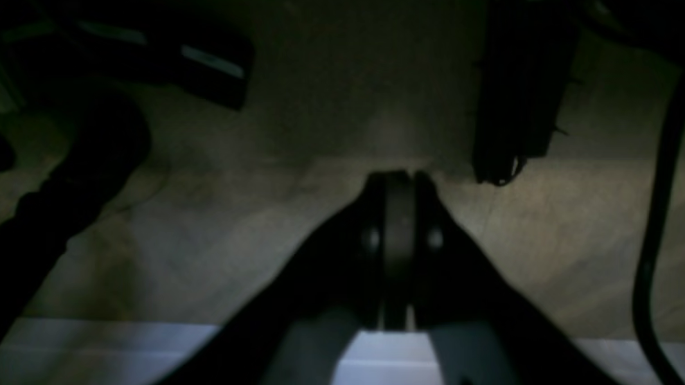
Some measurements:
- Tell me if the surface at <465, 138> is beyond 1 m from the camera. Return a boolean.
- False
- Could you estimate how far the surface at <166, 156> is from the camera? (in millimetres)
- About 822 mm
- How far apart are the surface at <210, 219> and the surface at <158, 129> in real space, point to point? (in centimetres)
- About 22.8 cm
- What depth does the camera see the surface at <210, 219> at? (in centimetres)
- About 91.1 cm
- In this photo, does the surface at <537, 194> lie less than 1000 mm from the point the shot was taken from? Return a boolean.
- True
